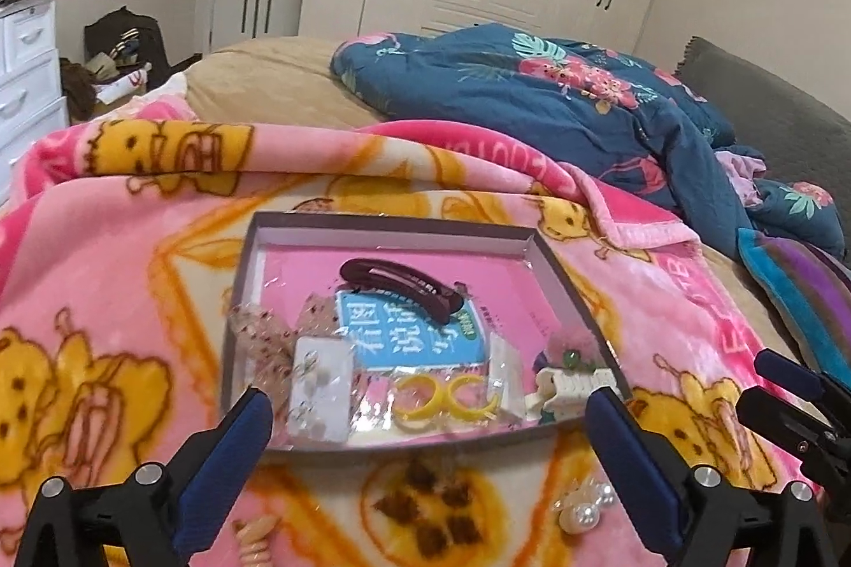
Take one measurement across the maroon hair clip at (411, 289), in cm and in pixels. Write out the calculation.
Actual size ≈ 10.7 cm
Edges: (344, 263), (459, 309)
Size in the image = √((459 - 344)² + (309 - 263)²) = 124 px
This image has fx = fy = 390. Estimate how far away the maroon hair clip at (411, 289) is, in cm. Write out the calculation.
Depth = focal length · actual size / size in the image = 390 · 10.7 / 124 = 33.7 cm
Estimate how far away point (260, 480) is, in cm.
20.8
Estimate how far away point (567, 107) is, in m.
0.561
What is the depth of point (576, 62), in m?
0.605
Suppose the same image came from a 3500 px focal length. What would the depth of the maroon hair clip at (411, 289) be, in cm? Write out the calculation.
Depth = focal length · actual size / size in the image = 3500 · 10.7 / 124 = 302.0 cm
